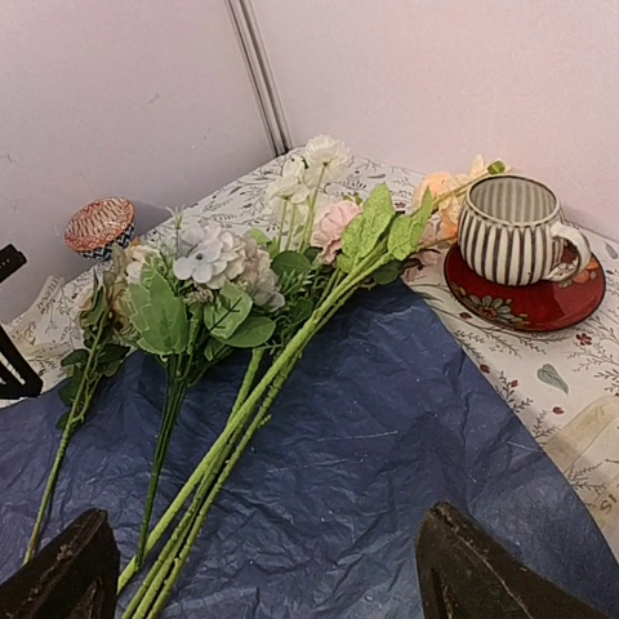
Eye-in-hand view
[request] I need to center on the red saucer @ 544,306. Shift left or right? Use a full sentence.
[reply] Measured against the claw, the red saucer @ 544,306 lies right.
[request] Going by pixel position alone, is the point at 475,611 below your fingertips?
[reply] Yes.
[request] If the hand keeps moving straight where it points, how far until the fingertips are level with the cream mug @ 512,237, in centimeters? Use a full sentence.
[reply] Projected onto the approach axis, the distance from the fingertips to the cream mug @ 512,237 comes to 24.3 cm.
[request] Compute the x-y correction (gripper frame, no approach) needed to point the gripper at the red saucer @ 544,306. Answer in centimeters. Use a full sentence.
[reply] The in-plane displacement from the gripper axis to the red saucer @ 544,306 amounts to 24.6 cm to the right and 5.1 cm down.
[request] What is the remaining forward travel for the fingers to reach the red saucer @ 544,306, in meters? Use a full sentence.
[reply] Counting only the direction the gripper points, the red saucer @ 544,306 is ahead of the jaw tips by 0.233 m.
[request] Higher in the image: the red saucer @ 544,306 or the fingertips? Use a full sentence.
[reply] The red saucer @ 544,306 is higher in the image.
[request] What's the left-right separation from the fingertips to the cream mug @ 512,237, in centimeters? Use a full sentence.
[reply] The TCP must translate sideways to align with the cream mug @ 512,237, by 20.3 cm to the right.
